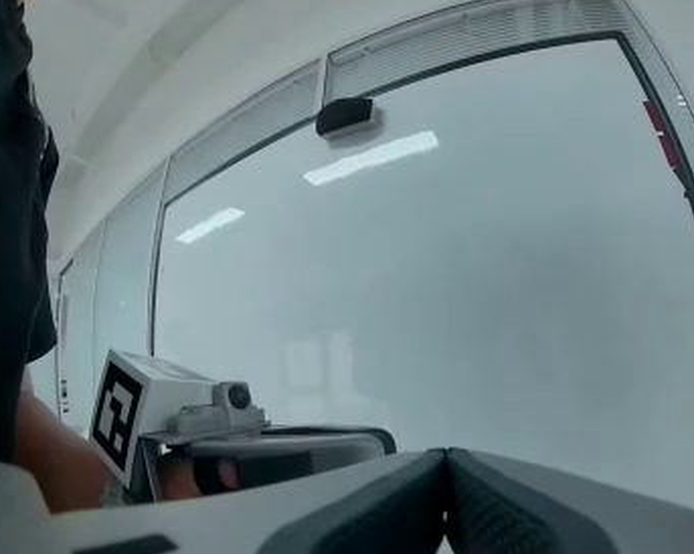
1. How much distance separates the camera from the point at x=638, y=191? Tell me briefly.
Close to 27.7 cm.
2. How far from the camera would you say the black-framed whiteboard at x=460, y=290 is? Tell me briefly.
39.5 cm.
3. Is it the case that the point at x=338, y=278 is closer to the camera than the point at x=431, y=43? (yes/no)
Yes
4. How far is the point at x=638, y=191 located from the black-framed whiteboard at x=460, y=290? Answer in a sentence.
It's about 28.5 cm.
5. how about the point at x=583, y=122, is it farther than 20 cm from the camera
(yes/no)
Yes
